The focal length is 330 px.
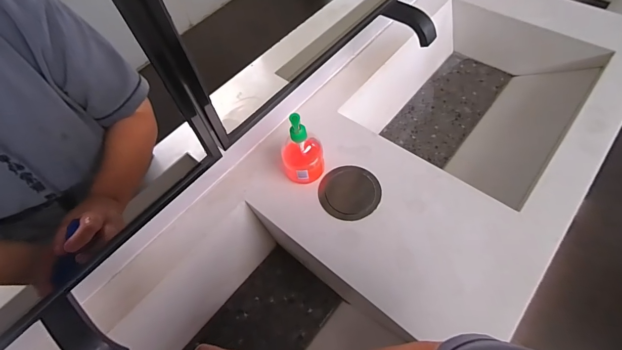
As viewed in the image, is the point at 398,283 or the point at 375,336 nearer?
the point at 398,283

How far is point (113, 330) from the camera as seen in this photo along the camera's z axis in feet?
1.857

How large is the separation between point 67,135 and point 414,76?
0.865m

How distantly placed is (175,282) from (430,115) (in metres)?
0.789

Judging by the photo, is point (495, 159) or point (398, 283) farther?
point (495, 159)

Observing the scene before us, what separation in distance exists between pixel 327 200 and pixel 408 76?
510 mm

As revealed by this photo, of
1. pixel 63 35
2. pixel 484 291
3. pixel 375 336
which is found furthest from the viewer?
pixel 375 336

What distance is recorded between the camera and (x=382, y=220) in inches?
24.93

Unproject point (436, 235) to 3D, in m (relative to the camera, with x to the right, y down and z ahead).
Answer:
(0.236, 0.114, 0.621)

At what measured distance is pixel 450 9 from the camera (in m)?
0.998

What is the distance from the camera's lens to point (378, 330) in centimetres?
64.9

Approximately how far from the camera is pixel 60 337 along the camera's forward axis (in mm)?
425

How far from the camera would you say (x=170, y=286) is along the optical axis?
0.635 meters

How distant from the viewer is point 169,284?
0.633 metres

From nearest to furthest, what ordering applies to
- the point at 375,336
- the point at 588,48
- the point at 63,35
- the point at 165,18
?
the point at 165,18 < the point at 63,35 < the point at 375,336 < the point at 588,48

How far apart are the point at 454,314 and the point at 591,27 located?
33.02 inches

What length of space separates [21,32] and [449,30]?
1.046 m

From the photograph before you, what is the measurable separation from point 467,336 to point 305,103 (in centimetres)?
61.1

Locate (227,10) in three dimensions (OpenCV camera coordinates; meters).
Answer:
(-0.585, -1.151, 2.306)

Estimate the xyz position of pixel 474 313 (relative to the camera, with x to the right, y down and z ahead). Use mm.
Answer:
(268, 227, 542)

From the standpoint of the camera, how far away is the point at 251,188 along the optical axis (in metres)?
0.686

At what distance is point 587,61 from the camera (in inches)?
34.05
